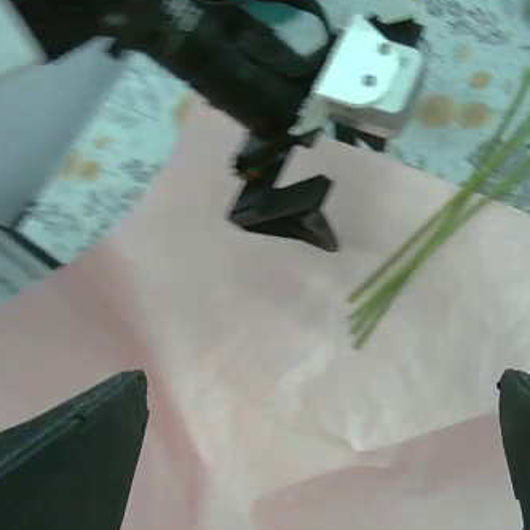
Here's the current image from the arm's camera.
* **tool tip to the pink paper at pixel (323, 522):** 17 in.
